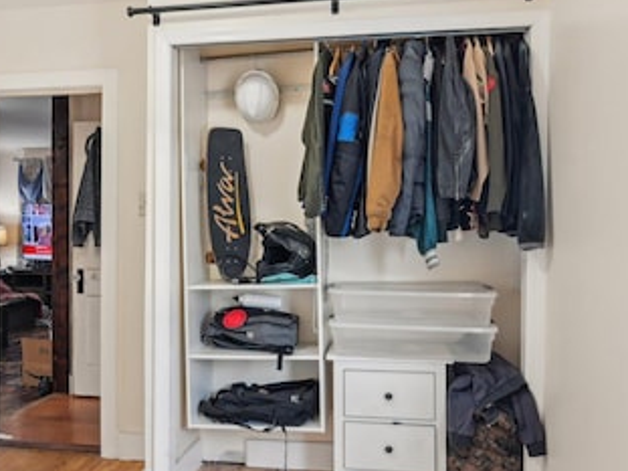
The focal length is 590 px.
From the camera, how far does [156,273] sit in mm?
2546

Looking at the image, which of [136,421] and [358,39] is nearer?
[358,39]

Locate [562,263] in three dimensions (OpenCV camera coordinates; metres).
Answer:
(0.85, 0.09, 2.24)

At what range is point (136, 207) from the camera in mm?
2994

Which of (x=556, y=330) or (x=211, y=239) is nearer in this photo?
(x=556, y=330)

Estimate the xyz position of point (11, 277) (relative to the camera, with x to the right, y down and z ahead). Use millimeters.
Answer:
(-3702, 520, 6825)

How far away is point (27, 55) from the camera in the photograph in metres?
3.08

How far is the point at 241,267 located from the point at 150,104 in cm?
87

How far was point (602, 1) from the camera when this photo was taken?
6.09 ft

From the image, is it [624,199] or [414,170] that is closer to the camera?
[624,199]

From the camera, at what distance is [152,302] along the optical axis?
255cm

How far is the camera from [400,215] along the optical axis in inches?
94.1

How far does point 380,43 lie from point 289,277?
3.62ft

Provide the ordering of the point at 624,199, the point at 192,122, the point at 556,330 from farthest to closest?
the point at 192,122 → the point at 556,330 → the point at 624,199

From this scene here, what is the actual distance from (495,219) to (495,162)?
0.70 ft

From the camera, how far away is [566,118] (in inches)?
85.5

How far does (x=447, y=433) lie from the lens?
2.57 meters

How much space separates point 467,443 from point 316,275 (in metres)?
0.91

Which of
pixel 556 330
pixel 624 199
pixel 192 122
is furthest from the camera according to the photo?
pixel 192 122

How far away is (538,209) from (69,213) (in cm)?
320

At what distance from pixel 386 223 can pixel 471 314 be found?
0.56 meters

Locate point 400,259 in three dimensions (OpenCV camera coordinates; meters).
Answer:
(0.39, 0.11, 2.92)

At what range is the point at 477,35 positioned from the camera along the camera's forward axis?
8.23 ft
